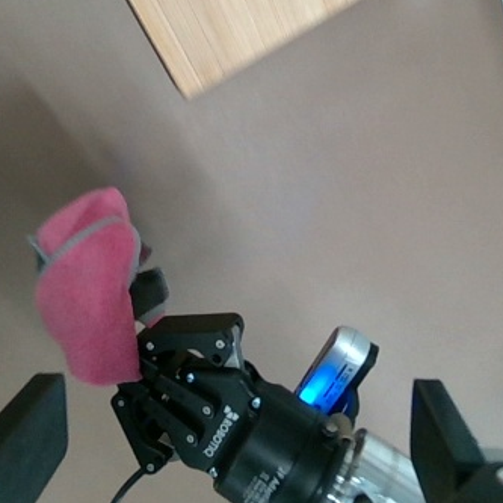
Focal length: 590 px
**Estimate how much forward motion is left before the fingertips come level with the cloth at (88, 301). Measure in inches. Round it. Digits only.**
8

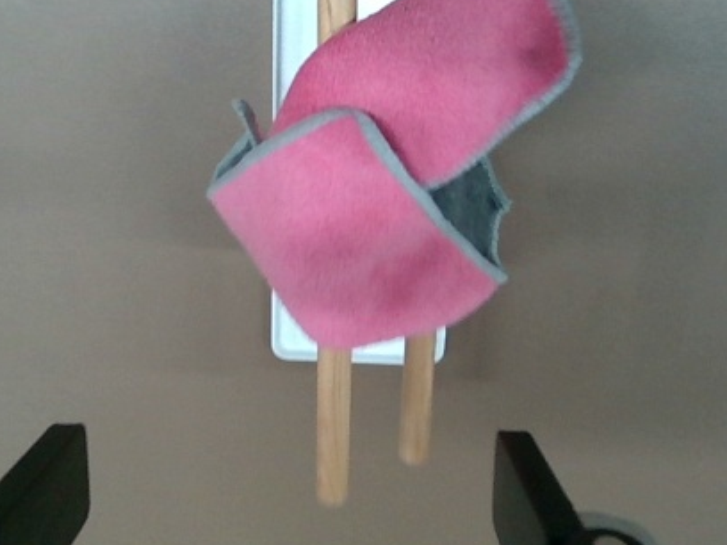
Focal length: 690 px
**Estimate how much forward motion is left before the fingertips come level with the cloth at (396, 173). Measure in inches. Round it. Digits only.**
3

